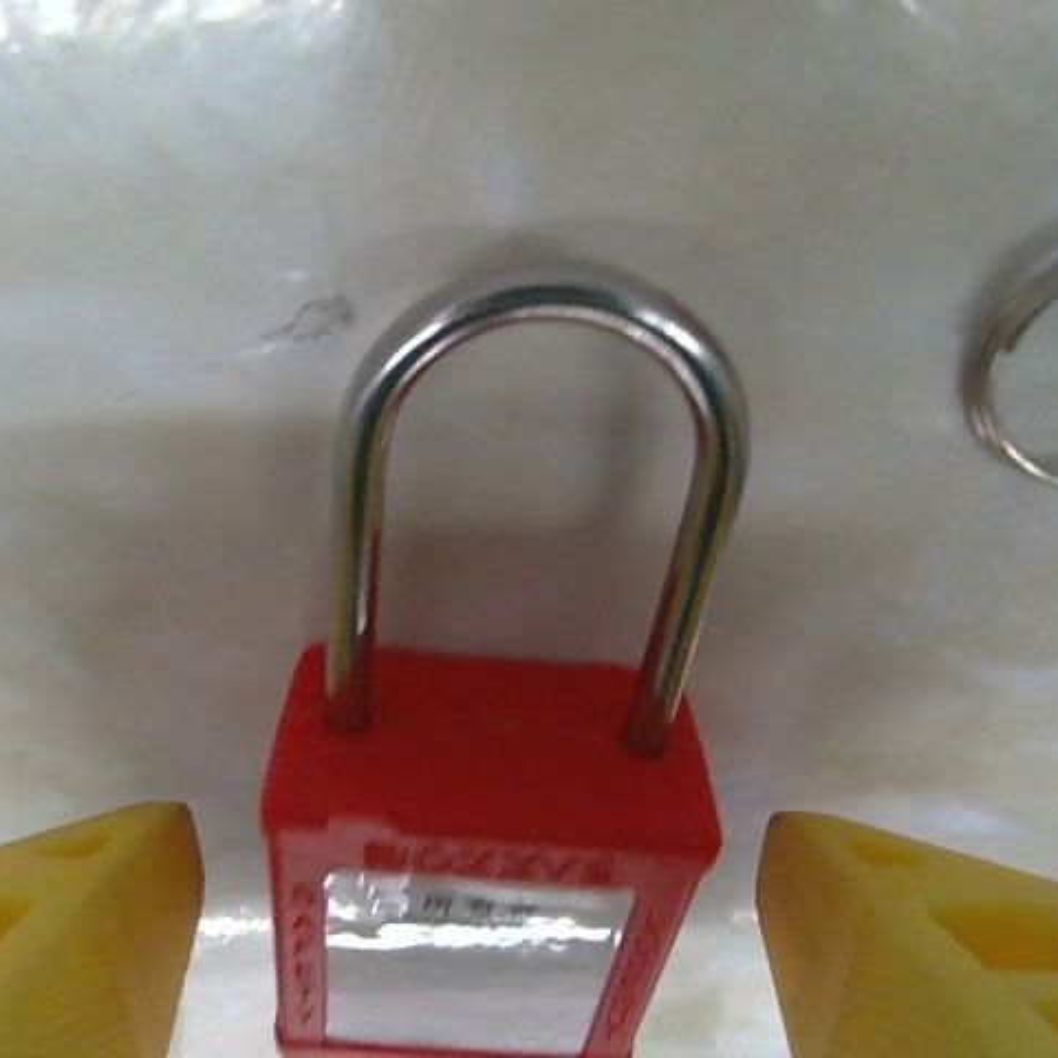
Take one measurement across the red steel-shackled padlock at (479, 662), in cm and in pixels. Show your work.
True size ≈ 3.6 cm
Endpoints: (307, 651), (683, 676)
Size in pixels = √((683 − 307)² + (676 − 651)²) = 377 px
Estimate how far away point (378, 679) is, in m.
0.08
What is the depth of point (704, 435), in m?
0.06
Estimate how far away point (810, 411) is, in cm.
7.1
